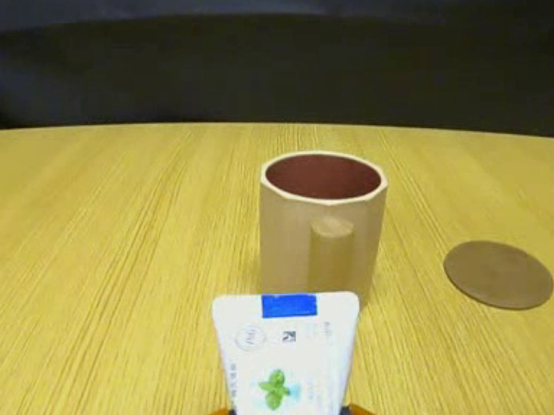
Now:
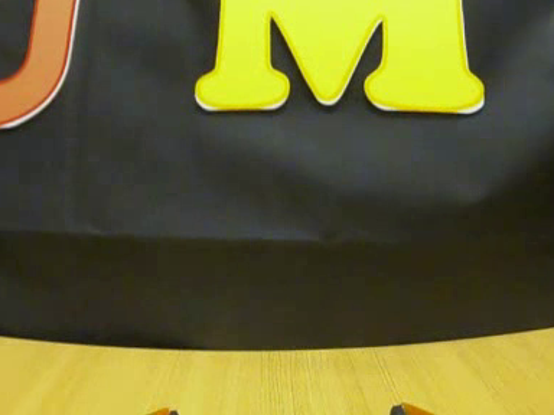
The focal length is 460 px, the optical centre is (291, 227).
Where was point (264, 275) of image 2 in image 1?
[276, 53]
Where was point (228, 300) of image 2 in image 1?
[243, 76]
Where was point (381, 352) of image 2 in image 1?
[384, 130]
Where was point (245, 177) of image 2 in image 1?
out of view
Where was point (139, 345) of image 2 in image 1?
[160, 123]
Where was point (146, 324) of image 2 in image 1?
[168, 102]
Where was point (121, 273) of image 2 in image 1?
[148, 54]
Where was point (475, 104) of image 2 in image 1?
out of view
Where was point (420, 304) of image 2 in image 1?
[416, 90]
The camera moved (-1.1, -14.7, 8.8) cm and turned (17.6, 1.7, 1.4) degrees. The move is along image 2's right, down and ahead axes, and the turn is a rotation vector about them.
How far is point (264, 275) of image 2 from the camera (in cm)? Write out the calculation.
Match in image 1: (276, 53)
Lens distortion: too large to triangulate
Depth by eye ≈ 55.9 cm
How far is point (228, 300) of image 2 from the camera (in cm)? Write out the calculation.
Match in image 1: (243, 76)
Lens distortion: too large to triangulate
Depth by eye ≈ 56.7 cm
